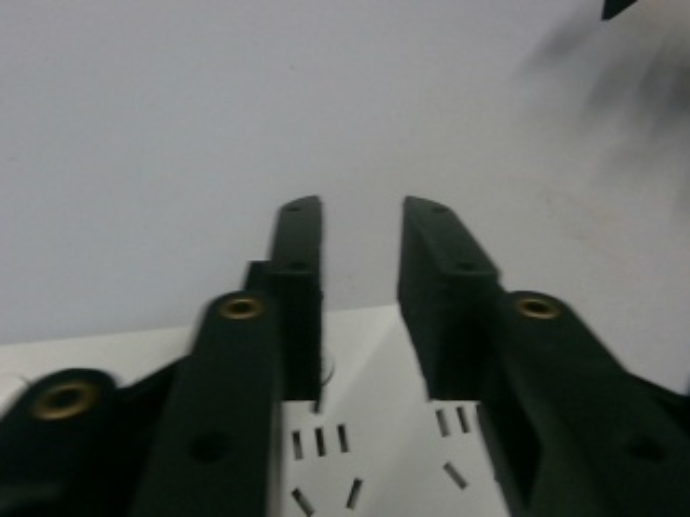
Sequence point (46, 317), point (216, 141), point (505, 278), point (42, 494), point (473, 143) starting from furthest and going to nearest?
point (473, 143) → point (216, 141) → point (505, 278) → point (46, 317) → point (42, 494)

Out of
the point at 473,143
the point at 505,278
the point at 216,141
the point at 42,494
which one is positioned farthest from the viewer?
the point at 473,143

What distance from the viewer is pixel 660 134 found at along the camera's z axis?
0.27 meters

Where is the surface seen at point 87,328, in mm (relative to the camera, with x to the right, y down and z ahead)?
(-95, 26, 168)

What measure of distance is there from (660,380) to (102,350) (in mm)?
204

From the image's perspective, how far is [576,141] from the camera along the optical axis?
0.846 ft

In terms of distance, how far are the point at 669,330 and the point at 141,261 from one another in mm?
221

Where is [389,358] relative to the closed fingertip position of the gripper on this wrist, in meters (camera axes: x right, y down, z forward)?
(0.007, 0.029, 0.033)

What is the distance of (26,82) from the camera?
0.756ft

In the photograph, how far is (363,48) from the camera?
0.914 feet

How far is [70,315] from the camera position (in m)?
0.17

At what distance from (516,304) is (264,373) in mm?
44

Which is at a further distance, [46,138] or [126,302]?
[46,138]

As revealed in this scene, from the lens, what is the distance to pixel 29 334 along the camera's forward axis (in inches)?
6.47

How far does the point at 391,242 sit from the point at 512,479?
0.467 ft

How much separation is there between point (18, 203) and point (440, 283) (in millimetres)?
192

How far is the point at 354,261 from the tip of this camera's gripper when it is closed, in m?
0.09

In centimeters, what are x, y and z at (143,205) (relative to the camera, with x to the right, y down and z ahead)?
(-8.7, -2.3, 20.0)

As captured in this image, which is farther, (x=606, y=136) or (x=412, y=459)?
(x=606, y=136)

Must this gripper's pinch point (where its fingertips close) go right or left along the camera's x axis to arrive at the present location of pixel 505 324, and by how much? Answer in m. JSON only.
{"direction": "right", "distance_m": 0.019}

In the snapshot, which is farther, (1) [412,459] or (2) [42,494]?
(1) [412,459]

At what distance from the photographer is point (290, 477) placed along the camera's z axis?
0.12 m

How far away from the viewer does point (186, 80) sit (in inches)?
9.67

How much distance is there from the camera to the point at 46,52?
24.3 cm

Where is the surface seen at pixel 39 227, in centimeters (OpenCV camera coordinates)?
(-12.6, -1.3, 18.8)

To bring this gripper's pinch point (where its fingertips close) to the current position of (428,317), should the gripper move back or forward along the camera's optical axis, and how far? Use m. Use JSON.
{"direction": "back", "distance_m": 0.021}

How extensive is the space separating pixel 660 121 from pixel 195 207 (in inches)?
10.46
